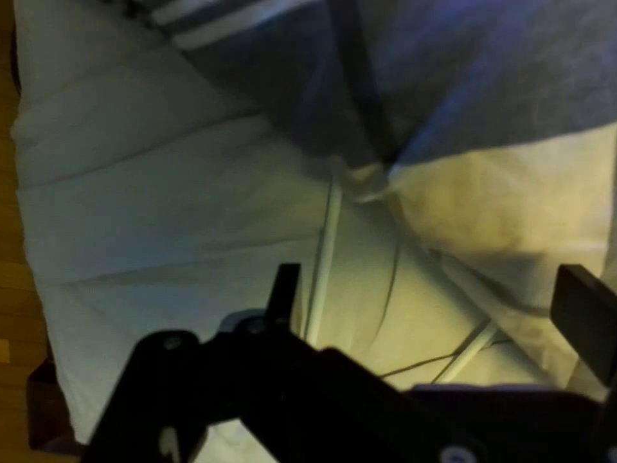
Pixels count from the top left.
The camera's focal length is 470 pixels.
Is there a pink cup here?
No, there is no pink cup in view.

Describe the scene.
A dim view looks down on rumpled pale fabric, with a blue-grey and cream cloth with stripes lying across the upper right. Two thin white stick-like objects and a thin dark line show on the pale fabric. Black gripper parts cover the bottom and right edge, and a strip of wooden floor shows at the left.

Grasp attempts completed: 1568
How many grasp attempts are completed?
1568 grasp attempts

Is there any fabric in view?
Yes, rumpled fabric fills most of the view.

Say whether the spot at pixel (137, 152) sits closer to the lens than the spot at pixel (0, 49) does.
Yes

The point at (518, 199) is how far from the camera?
About 16.3 centimeters

